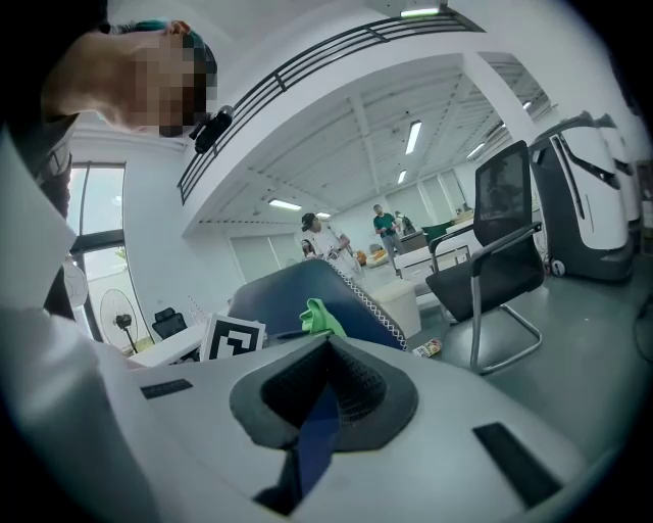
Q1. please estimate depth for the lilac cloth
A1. I don't see any lilac cloth in this image.

